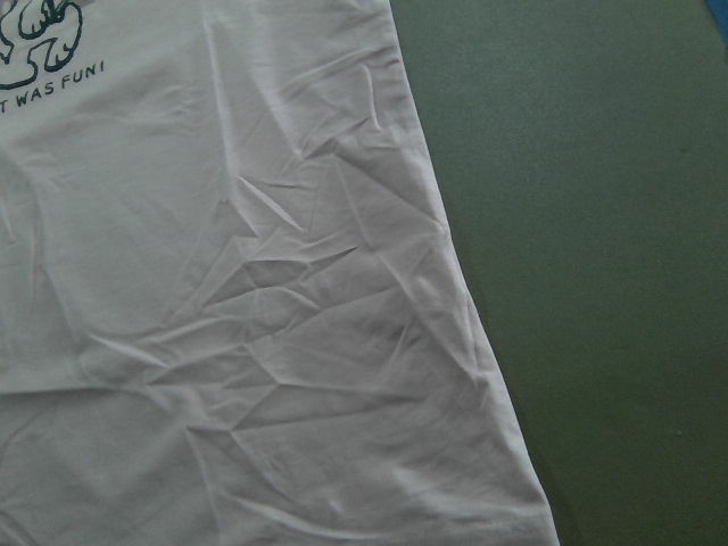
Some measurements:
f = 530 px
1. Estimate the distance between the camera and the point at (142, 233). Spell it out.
Thirty centimetres.
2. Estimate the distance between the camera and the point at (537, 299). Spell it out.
Twenty-four centimetres.
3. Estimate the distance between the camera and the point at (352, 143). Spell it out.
Twenty-eight centimetres.
